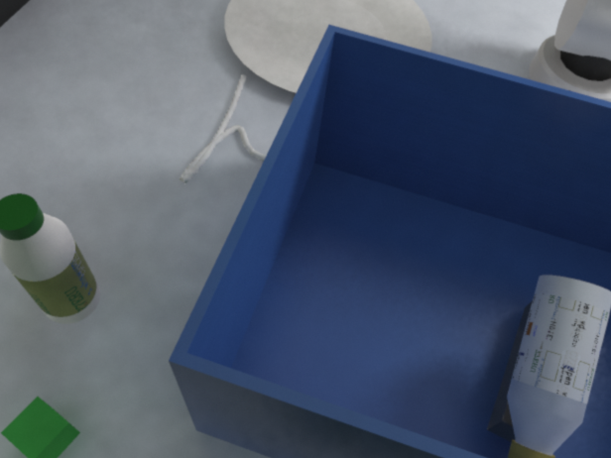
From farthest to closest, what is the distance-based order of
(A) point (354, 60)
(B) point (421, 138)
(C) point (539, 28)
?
(C) point (539, 28), (B) point (421, 138), (A) point (354, 60)

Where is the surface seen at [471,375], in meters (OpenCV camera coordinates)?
(0.144, 0.127, 0.467)

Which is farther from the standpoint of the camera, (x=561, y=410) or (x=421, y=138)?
(x=421, y=138)

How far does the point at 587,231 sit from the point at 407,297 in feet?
0.644

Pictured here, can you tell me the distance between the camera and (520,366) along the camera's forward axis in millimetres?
400

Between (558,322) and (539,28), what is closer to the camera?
(558,322)

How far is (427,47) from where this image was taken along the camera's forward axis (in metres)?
0.677

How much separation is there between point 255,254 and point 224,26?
385mm

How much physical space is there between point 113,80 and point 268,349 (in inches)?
14.58

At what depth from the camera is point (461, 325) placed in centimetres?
49.1

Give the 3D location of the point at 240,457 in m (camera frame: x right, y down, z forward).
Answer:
(-0.051, 0.178, 0.418)

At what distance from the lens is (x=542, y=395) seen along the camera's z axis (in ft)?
1.244

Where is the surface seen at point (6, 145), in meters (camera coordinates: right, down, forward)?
(-0.312, -0.087, 0.560)

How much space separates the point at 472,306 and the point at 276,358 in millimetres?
189

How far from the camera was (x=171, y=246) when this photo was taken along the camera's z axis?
513mm

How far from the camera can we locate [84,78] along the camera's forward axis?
62.0 cm

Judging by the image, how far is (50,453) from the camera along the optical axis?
392 millimetres

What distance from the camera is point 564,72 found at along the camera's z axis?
0.643 meters

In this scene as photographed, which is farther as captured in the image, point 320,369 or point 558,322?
point 320,369

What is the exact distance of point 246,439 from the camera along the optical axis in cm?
39.1

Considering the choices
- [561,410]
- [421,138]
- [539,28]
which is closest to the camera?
[561,410]

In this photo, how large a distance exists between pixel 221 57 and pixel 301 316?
353 mm

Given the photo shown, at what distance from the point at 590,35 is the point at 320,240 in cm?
37.0
